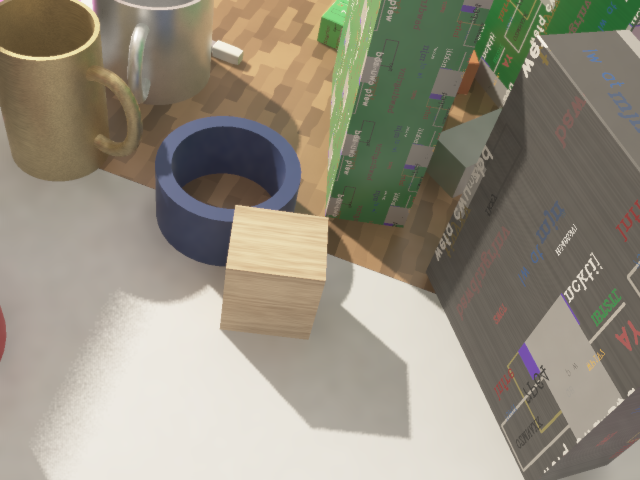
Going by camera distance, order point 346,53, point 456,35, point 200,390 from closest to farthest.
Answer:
point 456,35, point 200,390, point 346,53

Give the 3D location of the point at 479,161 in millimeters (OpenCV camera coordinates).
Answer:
(94, -46, 425)

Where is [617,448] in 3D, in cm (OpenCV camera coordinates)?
(17.0, 11.9, 41.3)

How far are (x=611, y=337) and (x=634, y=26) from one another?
0.852 ft

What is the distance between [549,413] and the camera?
15.49 inches

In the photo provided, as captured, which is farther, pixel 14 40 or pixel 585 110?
pixel 14 40

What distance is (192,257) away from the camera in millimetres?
487

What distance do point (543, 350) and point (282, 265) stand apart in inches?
5.96

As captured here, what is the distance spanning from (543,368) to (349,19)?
30.2cm

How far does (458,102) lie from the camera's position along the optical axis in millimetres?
640

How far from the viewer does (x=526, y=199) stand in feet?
1.265

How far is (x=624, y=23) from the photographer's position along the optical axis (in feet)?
1.635

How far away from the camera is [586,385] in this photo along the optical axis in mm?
360

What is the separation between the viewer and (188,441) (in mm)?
410

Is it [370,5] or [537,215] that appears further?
[370,5]

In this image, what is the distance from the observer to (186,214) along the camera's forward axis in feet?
1.494

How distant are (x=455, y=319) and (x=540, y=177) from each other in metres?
0.140
